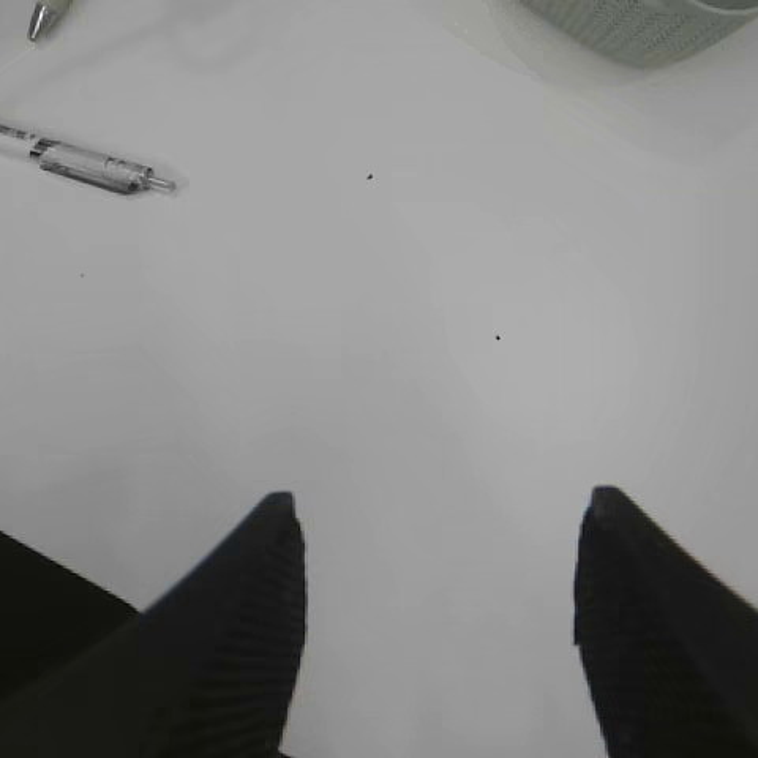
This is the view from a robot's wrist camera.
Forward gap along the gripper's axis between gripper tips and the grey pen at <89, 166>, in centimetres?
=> Approximately 27.7 cm.
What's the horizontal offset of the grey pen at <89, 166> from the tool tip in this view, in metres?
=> Maybe 0.159 m left.
